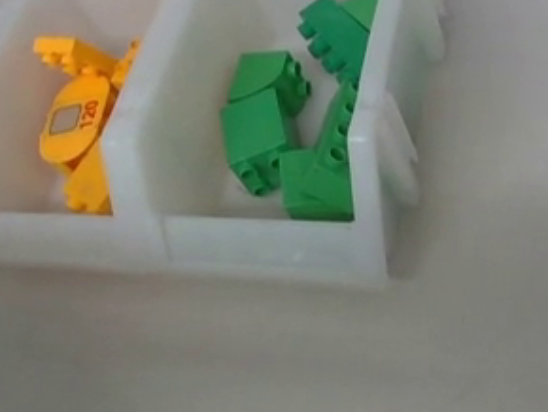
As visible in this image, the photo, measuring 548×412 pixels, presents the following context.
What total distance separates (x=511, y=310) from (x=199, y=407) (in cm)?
14.5

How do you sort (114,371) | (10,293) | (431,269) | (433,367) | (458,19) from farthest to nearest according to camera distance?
1. (10,293)
2. (458,19)
3. (114,371)
4. (431,269)
5. (433,367)

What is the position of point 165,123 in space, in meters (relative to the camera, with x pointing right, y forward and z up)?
(-0.050, 0.353, 0.039)

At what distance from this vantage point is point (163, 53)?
35.9 cm

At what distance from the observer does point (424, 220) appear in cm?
34.4

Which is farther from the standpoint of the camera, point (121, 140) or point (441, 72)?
point (441, 72)

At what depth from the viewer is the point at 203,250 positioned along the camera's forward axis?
34.2cm

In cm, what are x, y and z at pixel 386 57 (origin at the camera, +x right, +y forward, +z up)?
(4.7, 30.5, 6.2)

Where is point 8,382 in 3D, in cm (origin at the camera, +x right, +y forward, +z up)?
(-13.5, 39.5, -9.1)

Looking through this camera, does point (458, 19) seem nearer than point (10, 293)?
Yes

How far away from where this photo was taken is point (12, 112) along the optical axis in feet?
1.42

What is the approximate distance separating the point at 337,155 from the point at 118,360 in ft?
0.48

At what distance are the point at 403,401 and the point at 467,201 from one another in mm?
97

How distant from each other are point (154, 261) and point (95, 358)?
64 millimetres

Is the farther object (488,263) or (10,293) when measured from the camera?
(10,293)

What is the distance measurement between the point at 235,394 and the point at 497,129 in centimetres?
17.6

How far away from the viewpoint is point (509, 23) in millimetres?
386

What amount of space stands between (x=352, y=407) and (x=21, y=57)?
27.6 cm

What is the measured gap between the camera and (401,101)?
349 millimetres

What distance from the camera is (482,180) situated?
0.34m

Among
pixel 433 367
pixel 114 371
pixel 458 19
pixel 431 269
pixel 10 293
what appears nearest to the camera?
pixel 433 367

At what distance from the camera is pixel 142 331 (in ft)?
1.24

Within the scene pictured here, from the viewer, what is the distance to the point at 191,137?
0.37 m
